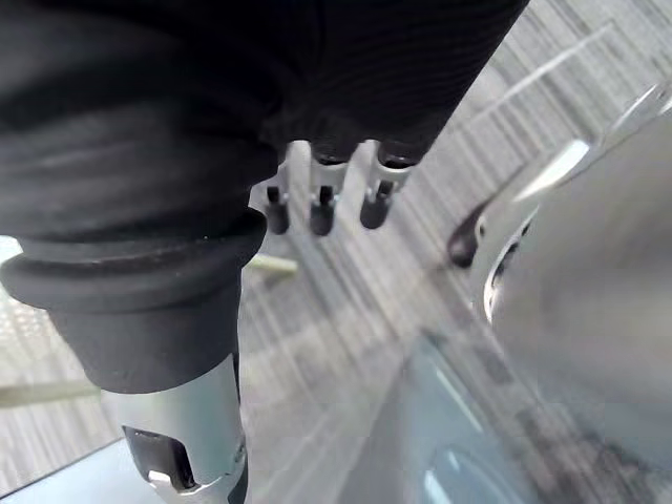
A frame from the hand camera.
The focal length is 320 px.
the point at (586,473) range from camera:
19.6 in
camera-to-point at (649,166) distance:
5.1 in
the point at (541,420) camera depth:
20.2 in
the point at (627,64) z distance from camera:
20.9 in
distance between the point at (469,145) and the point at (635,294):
19.3 in
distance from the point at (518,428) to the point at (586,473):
4.7 in
